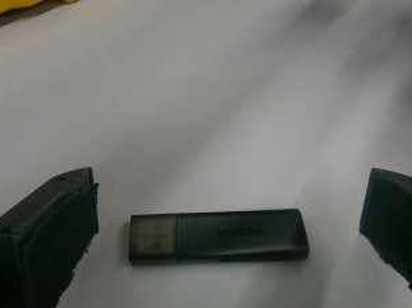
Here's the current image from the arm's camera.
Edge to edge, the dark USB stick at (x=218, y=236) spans 1.6 cm.
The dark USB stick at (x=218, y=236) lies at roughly 10.0 cm from the camera.
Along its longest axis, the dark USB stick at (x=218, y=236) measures 6.1 cm.
